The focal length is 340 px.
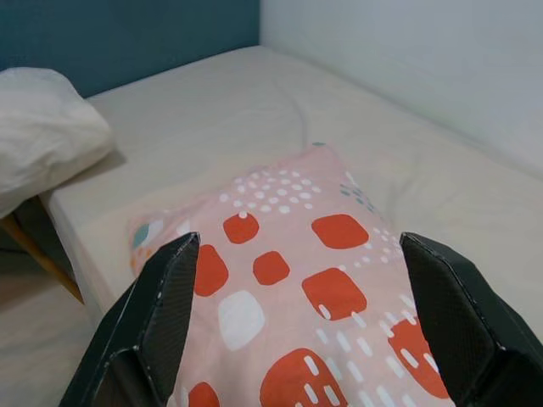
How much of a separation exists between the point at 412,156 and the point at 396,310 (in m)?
0.548

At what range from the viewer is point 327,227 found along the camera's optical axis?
1.205ft

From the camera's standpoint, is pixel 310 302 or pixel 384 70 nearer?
pixel 310 302

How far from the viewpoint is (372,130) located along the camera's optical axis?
80.8 cm

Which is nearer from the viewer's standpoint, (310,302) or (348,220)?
(310,302)

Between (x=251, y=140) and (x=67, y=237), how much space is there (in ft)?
1.380

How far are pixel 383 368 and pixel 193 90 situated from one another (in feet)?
2.741

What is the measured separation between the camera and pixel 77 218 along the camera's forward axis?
0.609 m

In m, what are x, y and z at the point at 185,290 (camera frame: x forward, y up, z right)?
(0.096, -0.025, -0.024)

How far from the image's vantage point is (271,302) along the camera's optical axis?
0.976 ft

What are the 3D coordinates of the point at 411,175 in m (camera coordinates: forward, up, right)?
(0.714, 0.055, 0.290)

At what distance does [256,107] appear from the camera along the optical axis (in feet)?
2.838

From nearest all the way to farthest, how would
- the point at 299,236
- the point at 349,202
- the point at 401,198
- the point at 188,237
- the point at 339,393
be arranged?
the point at 188,237
the point at 339,393
the point at 299,236
the point at 349,202
the point at 401,198

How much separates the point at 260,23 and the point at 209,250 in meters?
0.968

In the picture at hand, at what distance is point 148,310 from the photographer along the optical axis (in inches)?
2.87

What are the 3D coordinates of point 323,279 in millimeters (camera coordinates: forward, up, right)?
(311, -71, 47)

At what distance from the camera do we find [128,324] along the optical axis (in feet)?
0.230

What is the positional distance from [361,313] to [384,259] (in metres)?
0.069

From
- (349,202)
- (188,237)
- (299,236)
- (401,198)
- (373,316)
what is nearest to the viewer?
(188,237)

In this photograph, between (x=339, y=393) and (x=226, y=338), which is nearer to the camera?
(x=339, y=393)

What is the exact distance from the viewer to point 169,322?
81 mm

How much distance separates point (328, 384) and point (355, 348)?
0.034 meters

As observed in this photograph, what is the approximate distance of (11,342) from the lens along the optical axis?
2.740ft
